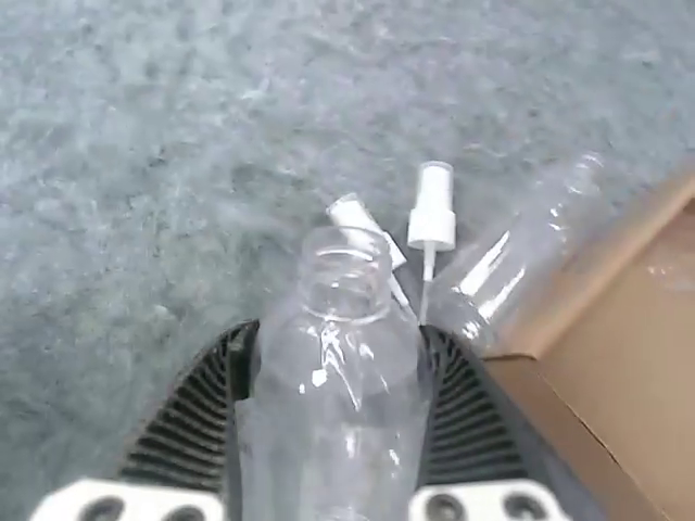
(1) Give the depth of point column 36, row 249 relative to the camera. Report lengths in cm.
Solution: 22.1
(2) Which is farther from the spot the photo was taken from, point column 561, row 128 or point column 83, row 229?
Solution: point column 561, row 128
(3) depth from camera for point column 81, row 114
Report lengths in cm.
Solution: 23.7
(4) Let me know whether point column 184, row 17 is farther from the camera than 10 centimeters.
Solution: Yes
(5) What is the depth value of point column 231, row 236 (cm)?
Solution: 23.2
(6) Tell me the distance from the viewpoint to point column 409, row 207. Report lengths in cm.
Solution: 24.5
(7) Taking depth into account, what's the distance between point column 561, row 128 and point column 36, row 249 (cm)?
Solution: 26.7
